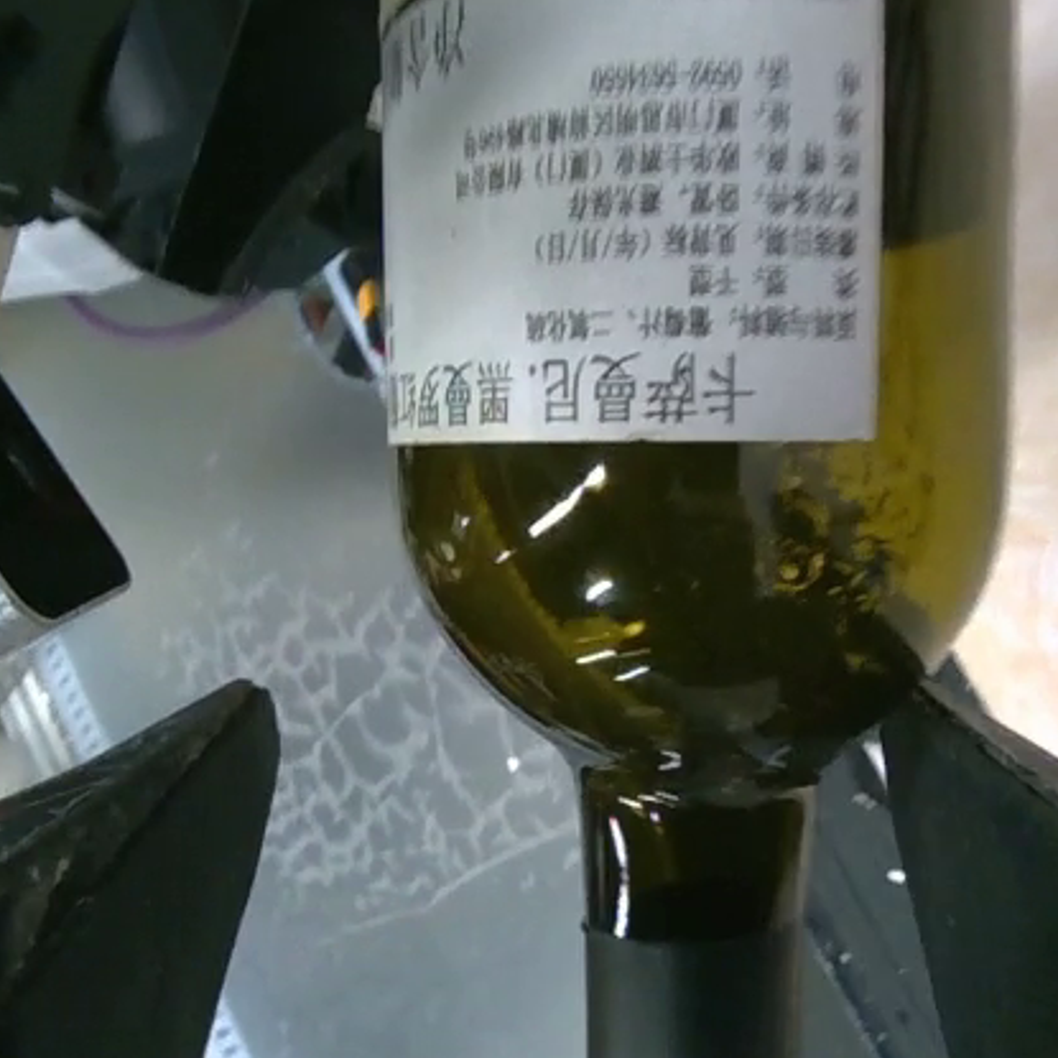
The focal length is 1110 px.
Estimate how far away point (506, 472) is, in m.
0.109
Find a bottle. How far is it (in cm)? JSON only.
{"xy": [702, 108], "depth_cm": 10.1}
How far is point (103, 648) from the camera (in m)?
0.639
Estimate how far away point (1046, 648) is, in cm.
30.7
